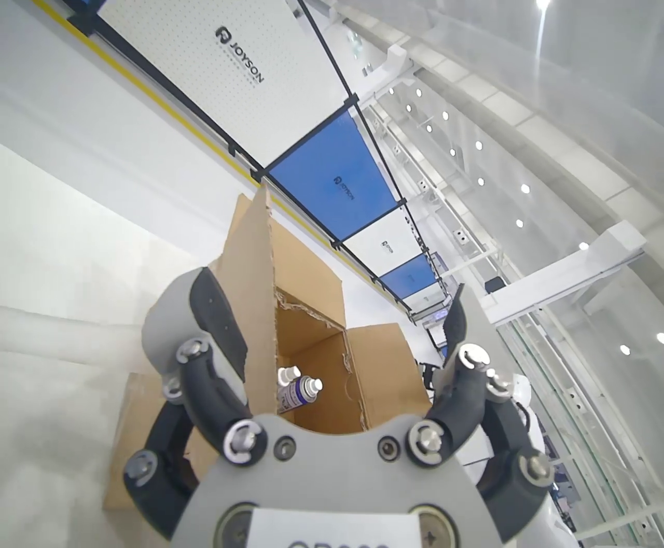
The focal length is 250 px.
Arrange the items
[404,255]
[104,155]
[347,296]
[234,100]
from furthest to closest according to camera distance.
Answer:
[404,255]
[347,296]
[234,100]
[104,155]

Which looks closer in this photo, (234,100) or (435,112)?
(234,100)

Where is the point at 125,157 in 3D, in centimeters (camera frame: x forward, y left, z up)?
(118.4, 107.1, 58.8)

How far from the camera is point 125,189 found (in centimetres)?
110.1

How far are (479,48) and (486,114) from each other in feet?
5.949

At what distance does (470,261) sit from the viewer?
764.0cm

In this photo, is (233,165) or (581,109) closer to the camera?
(233,165)

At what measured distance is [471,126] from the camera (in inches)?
303.10

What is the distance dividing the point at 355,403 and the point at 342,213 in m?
2.804

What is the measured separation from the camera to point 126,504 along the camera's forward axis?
213 millimetres

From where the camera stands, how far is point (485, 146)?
7513mm

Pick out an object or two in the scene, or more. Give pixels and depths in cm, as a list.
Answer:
- purple-labelled spray can (298, 392): 40.7 cm

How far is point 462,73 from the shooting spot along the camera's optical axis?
24.106 ft

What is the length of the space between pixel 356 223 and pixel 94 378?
3147 mm

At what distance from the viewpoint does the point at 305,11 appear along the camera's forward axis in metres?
1.545

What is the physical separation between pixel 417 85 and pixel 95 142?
34.194 ft

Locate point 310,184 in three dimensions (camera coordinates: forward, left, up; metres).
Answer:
(2.621, 0.284, 0.954)

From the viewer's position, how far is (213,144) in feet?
6.499
